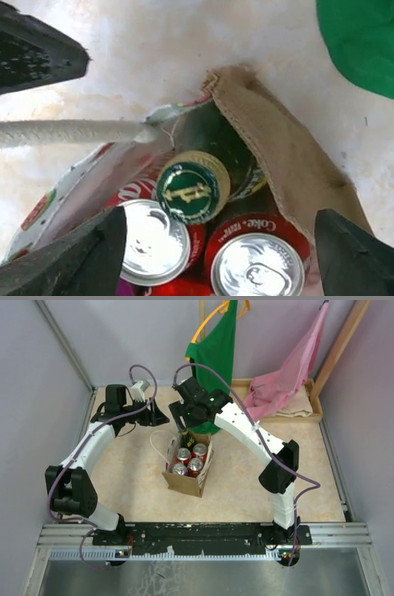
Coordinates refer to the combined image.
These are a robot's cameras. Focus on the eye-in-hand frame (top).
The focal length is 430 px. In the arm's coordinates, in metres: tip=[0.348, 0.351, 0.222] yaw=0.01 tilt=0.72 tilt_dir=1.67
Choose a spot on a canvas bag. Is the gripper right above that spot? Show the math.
Canvas bag: at (287, 164)
Spot straight below the gripper: (224, 202)
Gap right in the picture: about 0.029 m
Gap up in the picture: about 0.003 m
Picture right, in the arm's axes = (cos(yaw), sin(yaw)) = (cos(0.01), sin(0.01)) = (1.000, 0.010)
Picture up, in the arm's axes = (-sin(yaw), cos(yaw)) = (-0.010, 1.000)
Move = gap right * picture right + gap up * picture up = 0.029 * (1.000, 0.010) + 0.003 * (-0.010, 1.000) = (0.029, 0.003) m
Target = tip + move = (0.348, 0.351) + (0.029, 0.003) = (0.377, 0.354) m
Distance to move = sqrt(0.029^2 + 0.003^2) = 0.029 m
Lined up (within 0.02 m)? 0.029 >= 0.02, so no
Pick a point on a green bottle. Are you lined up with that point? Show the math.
Green bottle: at (194, 188)
Spot straight below the gripper: (224, 202)
Gap right in the picture: about -0.011 m
Gap up in the picture: about 0.006 m
Picture right, in the arm's axes = (cos(yaw), sin(yaw)) = (cos(0.01), sin(0.01)) = (1.000, 0.010)
Picture up, in the arm's axes = (-sin(yaw), cos(yaw)) = (-0.010, 1.000)
Move = gap right * picture right + gap up * picture up = -0.011 * (1.000, 0.010) + 0.006 * (-0.010, 1.000) = (-0.011, 0.006) m
Target = tip + move = (0.348, 0.351) + (-0.011, 0.006) = (0.337, 0.357) m
Distance to move = sqrt((-0.011)^2 + 0.006^2) = 0.013 m
Lined up (within 0.02 m)? 0.013 < 0.02, so yes
